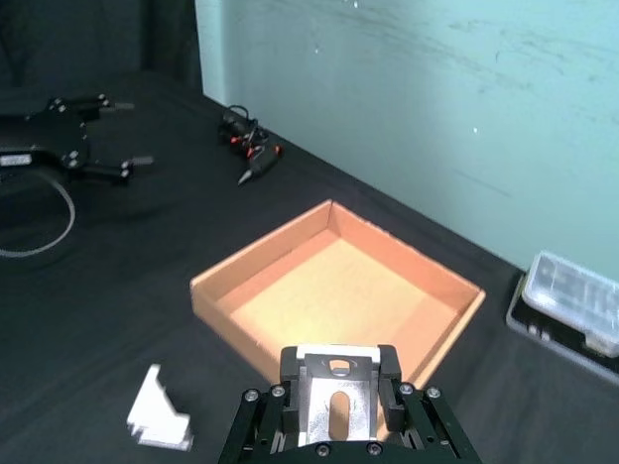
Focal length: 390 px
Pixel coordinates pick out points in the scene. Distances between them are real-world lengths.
[INFO] the spot at <510, 134> to the spot at <208, 62> dist: 82cm.
[INFO] the spot at <247, 231> camera distance: 47cm.
[INFO] depth at the spot at <220, 377>: 32cm.
